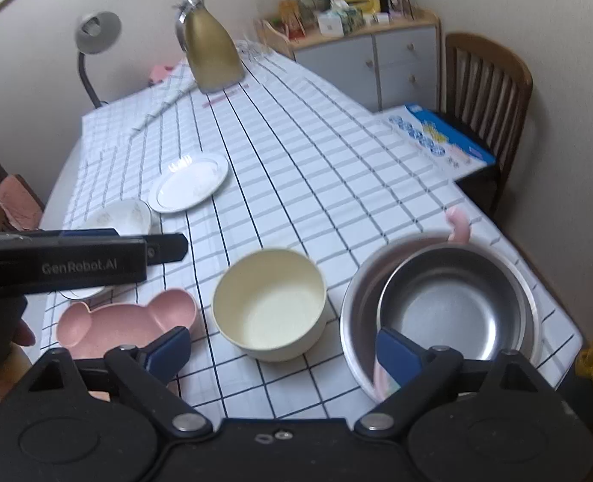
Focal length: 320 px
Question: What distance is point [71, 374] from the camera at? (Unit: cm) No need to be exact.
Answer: 6cm, roughly.

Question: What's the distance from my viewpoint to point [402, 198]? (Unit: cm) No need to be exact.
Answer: Somewhere near 42cm.

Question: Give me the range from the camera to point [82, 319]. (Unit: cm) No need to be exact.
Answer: 37cm, roughly.

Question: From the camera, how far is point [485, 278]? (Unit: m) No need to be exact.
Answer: The camera is 0.25m from point [485, 278].

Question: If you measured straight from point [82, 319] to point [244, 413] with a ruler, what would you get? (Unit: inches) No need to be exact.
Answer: Approximately 11in.

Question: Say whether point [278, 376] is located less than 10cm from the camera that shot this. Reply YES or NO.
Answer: NO

